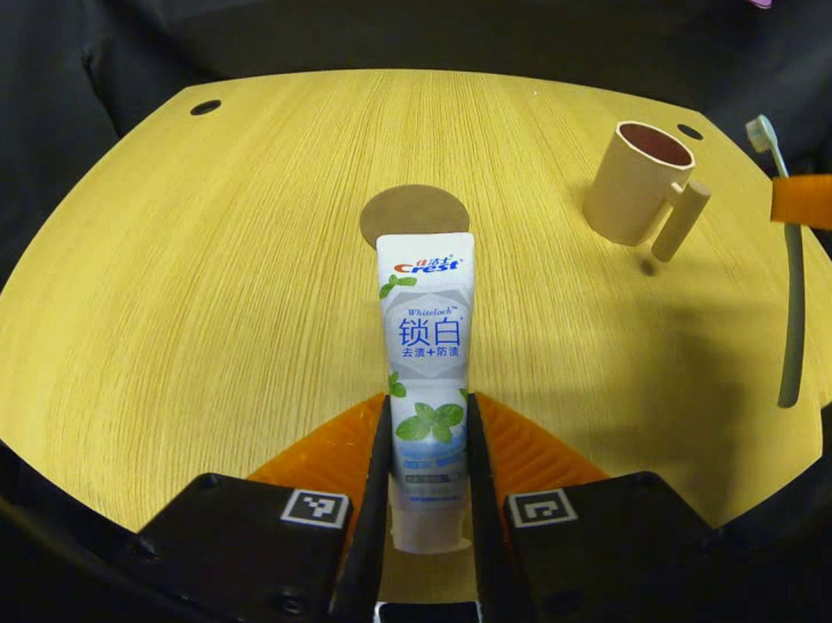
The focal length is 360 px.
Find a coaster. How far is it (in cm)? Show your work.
Location: (413, 213)
Opposite edges: (359, 220), (461, 203)
Apparent size = sqrt((461 - 359)**2 + (220 - 203)**2) = 103 px
Physical size ~ 8.9 cm
Depth = focal length * physical size / apparent size = 360 * 8.9 / 103 = 31.1 cm
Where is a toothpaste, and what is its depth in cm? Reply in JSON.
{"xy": [426, 338], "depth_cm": 12.2}
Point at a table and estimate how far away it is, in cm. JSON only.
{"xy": [188, 292], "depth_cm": 23.7}
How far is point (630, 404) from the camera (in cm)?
19.8
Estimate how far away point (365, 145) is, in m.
0.372
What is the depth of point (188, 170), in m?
0.337
